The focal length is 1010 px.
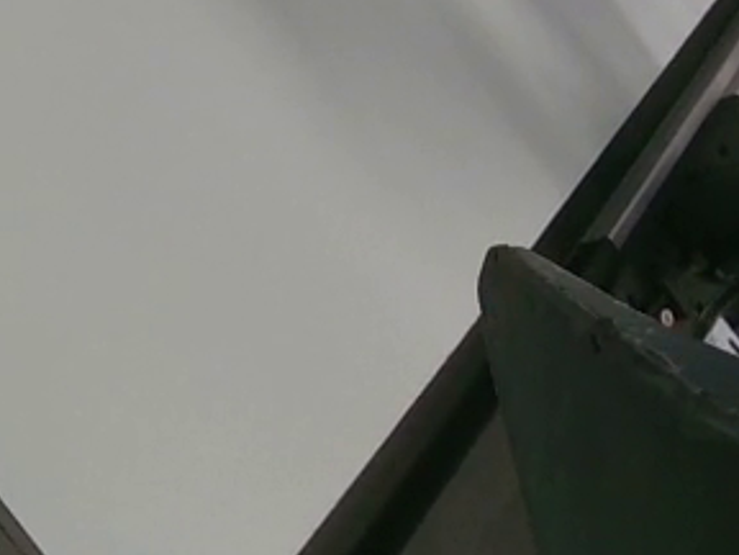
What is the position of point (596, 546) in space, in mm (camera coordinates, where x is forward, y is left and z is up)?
(117, -24, -28)

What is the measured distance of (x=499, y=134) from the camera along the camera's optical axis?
0.553m

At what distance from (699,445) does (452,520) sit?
1.317 ft

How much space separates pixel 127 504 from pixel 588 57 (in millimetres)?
384

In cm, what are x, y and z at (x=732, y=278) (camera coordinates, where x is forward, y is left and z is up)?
(59.8, -19.8, 0.2)

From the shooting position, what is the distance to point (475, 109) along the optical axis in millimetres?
545

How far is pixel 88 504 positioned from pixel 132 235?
0.107 meters

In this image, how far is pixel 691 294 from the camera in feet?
1.953

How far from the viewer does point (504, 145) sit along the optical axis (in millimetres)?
555

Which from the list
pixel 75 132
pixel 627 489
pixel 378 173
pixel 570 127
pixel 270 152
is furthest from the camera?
pixel 570 127

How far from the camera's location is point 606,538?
11.4cm

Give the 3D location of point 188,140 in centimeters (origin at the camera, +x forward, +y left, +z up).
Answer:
(43.1, 7.9, 6.1)

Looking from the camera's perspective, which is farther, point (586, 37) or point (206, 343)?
point (586, 37)

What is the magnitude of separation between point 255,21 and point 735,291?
1.034 feet

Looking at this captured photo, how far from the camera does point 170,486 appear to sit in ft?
1.322

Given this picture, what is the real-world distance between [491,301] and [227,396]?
0.943 ft

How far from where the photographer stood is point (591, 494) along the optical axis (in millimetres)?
118

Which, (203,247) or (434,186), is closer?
(203,247)

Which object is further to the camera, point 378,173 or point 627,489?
point 378,173

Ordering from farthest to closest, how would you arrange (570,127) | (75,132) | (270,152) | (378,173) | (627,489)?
(570,127)
(378,173)
(270,152)
(75,132)
(627,489)

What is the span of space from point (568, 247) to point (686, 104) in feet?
0.504

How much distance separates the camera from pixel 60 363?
38.1 cm

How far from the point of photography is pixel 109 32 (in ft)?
1.359
